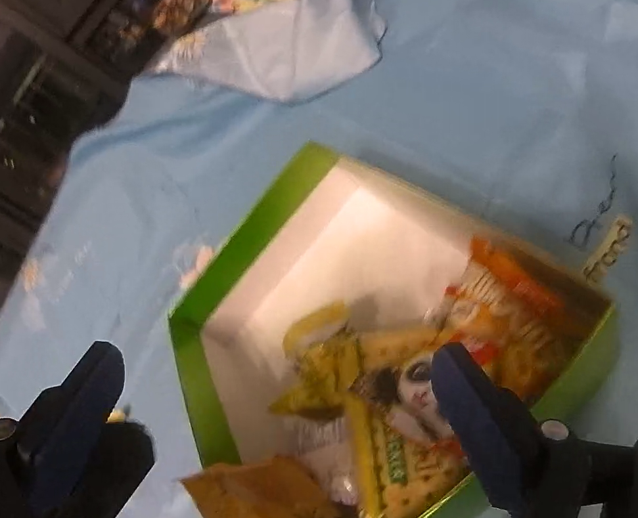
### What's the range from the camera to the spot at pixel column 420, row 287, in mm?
262 millimeters

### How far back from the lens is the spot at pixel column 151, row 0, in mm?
1031 millimeters

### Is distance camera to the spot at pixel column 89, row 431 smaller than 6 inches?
Yes

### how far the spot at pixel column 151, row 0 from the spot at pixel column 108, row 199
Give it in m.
0.851 meters

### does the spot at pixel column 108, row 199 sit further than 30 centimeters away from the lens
Yes

